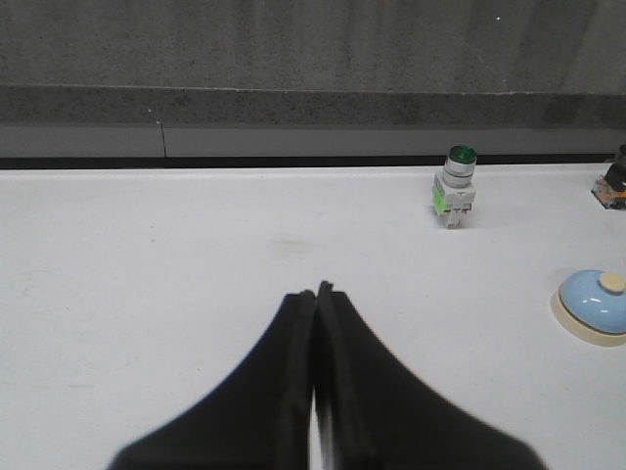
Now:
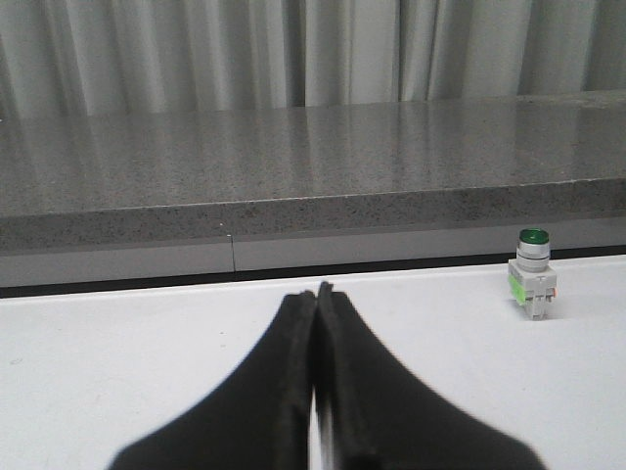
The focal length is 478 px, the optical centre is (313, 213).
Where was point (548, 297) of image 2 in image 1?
[464, 210]
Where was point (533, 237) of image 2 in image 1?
[461, 156]
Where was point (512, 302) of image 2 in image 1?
[431, 208]
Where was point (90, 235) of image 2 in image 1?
[0, 111]
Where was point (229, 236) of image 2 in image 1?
[158, 123]
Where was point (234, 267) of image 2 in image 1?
[162, 154]
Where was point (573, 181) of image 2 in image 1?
[512, 93]
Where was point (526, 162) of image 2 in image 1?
[472, 62]
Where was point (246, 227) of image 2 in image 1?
[177, 115]
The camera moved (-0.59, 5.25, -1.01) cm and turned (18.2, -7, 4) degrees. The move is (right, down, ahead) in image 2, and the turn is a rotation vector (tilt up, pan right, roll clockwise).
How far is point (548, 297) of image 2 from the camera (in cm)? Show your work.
Match in image 1: (464, 210)
Lens distortion: small
Corrected for the turn = (464, 210) rotated by (-18.2, 7, -4) degrees = (546, 357)
Shift in y = 357 − 297 = 60 px
Pixels from centre = 357 − 213 = 144 px
Depth = (focal length × move down − pixels from centre × move ahead) / shift = (478 × 5.25 − 144 × (-1.01)) / 60 = (2509.5 − (-145.44)) / 60 = 2654.94 / 60 = 44.2 cm
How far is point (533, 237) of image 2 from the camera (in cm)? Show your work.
Match in image 1: (461, 156)
Lens distortion: small
Corrected for the turn = (461, 156) rotated by (-18.2, 7, -4) degrees = (531, 297)
Shift in y = 297 − 237 = 60 px
Pixels from centre = 297 − 213 = 84 px
Depth = (focal length × move down − pixels from centre × move ahead) / shift = (478 × 5.25 − 84 × (-1.01)) / 60 = (2509.5 − (-84.84)) / 60 = 2594.34 / 60 = 43.2 cm
